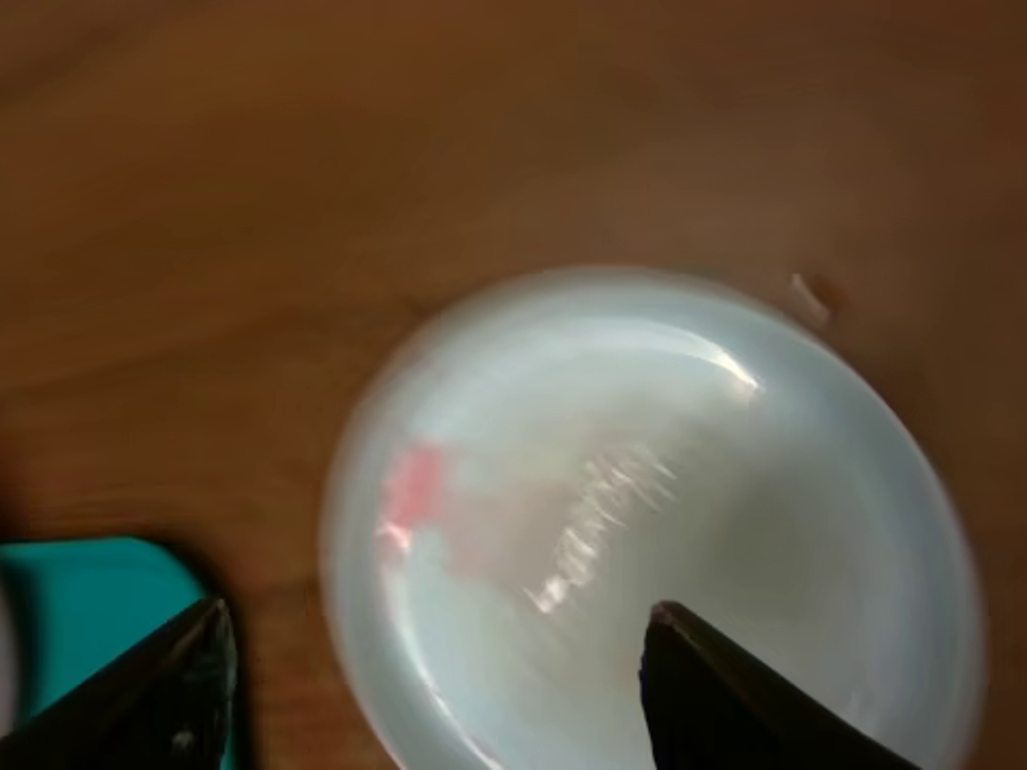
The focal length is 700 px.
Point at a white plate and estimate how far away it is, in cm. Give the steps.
Position in the image: (619, 452)
Opposite edges: (328, 521), (952, 517)
Size in the image = sqrt((952 - 328)^2 + (521 - 517)^2) = 624 px
True size ≈ 20.1 cm
Depth = focal length * true size / size in the image = 700 * 20.1 / 624 = 22.5 cm
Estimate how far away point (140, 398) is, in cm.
30.9
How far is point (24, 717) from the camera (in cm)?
32.5
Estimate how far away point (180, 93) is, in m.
0.31
